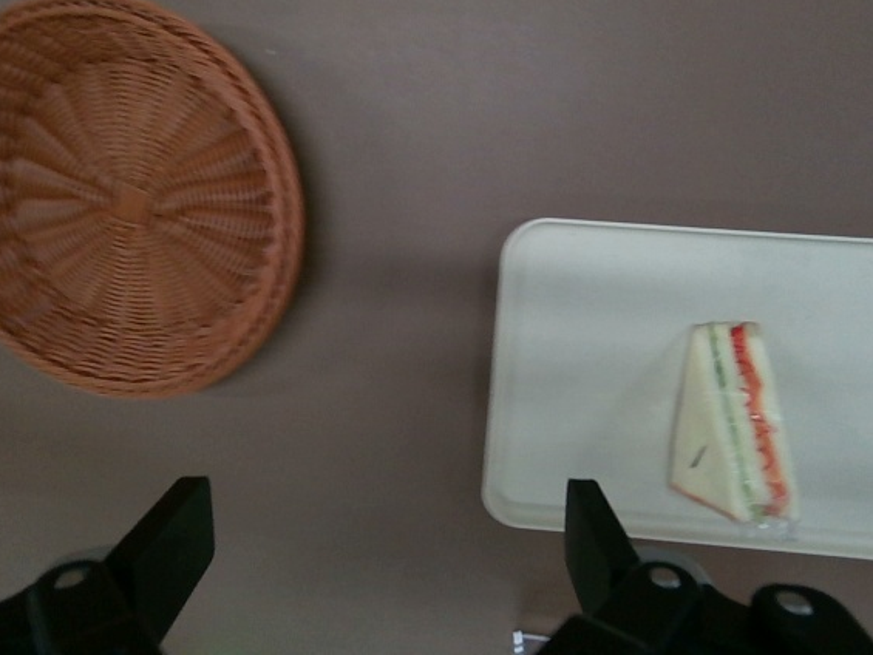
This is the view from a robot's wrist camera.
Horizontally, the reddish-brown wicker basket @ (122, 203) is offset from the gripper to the left.
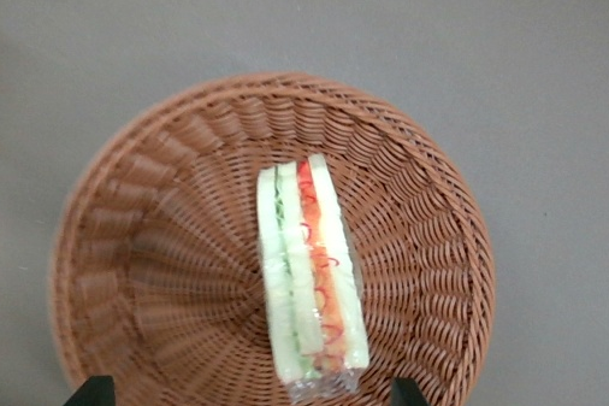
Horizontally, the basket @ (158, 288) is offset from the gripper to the left.
